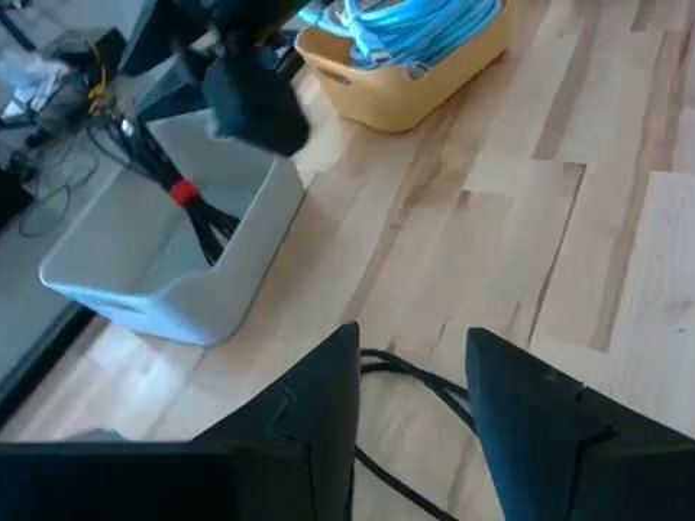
depth of point [540, 213]: 0.34 m
real distance point [519, 145] to the bin at [178, 253]: 0.32 m
point [94, 319] depth (from camera): 0.43 m
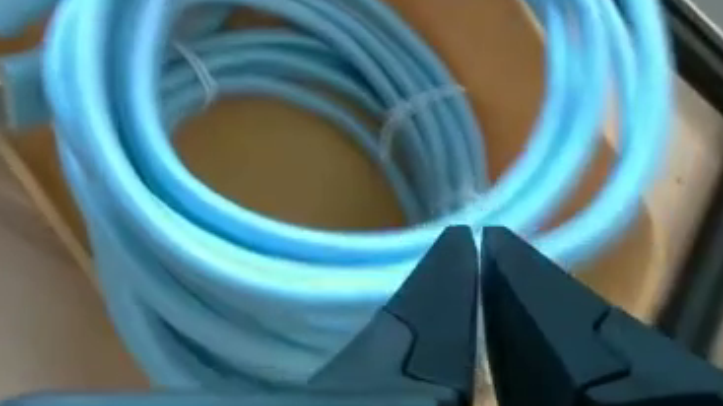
depth of point [201, 83]: 0.21 m
real distance point [383, 196] to point [328, 133]: 0.03 m
point [111, 79] depth (from camera): 0.15 m
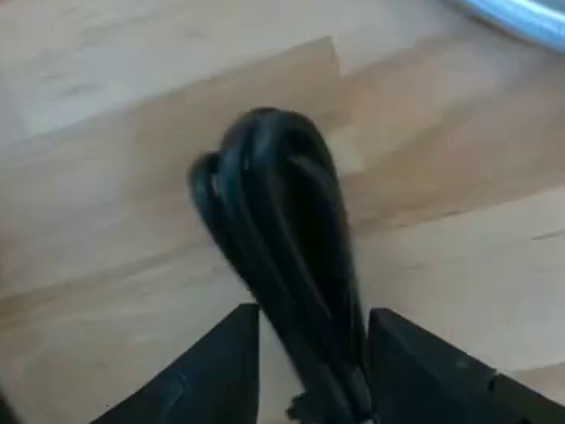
depth of point [282, 152]: 0.10 m
real distance point [12, 180] to point [244, 152]: 0.06 m
point [148, 311] depth (from camera): 0.13 m
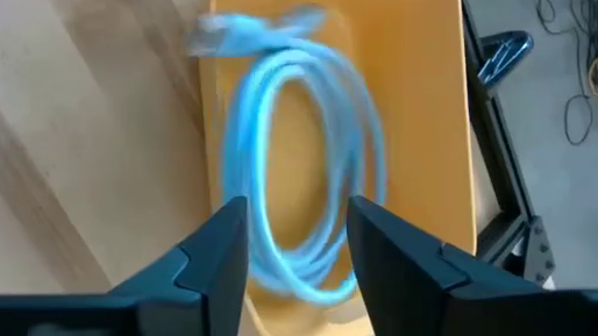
depth of the orange bin at [411, 84]: 0.24 m
real distance point [45, 183] to the orange bin at [411, 84]: 0.21 m
point [590, 183] depth (from camera): 2.22 m
